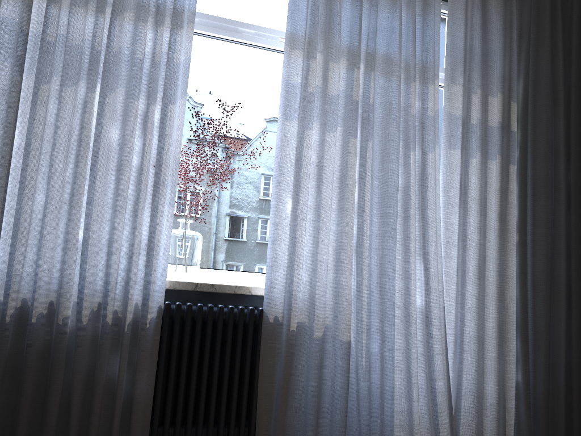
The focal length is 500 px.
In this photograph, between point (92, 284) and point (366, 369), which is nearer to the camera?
point (92, 284)

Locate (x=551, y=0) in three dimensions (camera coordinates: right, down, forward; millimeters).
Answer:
(1490, -1286, 2875)

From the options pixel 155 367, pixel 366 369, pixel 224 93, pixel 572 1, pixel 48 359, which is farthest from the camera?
pixel 572 1

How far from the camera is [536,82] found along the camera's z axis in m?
2.84

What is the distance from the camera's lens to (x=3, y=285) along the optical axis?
1.95 metres

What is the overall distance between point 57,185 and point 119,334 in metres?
0.65

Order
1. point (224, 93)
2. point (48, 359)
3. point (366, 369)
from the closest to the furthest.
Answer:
point (48, 359) → point (366, 369) → point (224, 93)

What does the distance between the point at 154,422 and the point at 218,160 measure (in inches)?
51.3

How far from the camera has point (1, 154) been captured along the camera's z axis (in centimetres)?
199

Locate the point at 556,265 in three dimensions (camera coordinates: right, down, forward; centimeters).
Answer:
(144, 22, 272)

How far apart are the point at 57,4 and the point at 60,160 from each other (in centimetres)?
65

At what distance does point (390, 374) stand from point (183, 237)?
1.14m

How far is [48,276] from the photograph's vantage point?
198 centimetres

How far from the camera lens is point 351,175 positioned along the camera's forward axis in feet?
7.82

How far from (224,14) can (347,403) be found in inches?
82.7

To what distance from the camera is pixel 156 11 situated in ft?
7.19

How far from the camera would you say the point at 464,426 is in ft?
8.17

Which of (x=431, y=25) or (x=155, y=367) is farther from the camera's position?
(x=431, y=25)

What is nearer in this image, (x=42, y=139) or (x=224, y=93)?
(x=42, y=139)

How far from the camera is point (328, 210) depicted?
2346 millimetres

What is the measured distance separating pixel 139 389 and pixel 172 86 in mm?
1277

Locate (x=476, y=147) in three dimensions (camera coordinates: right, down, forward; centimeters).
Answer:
(97, -41, 262)

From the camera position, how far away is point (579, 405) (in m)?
2.65
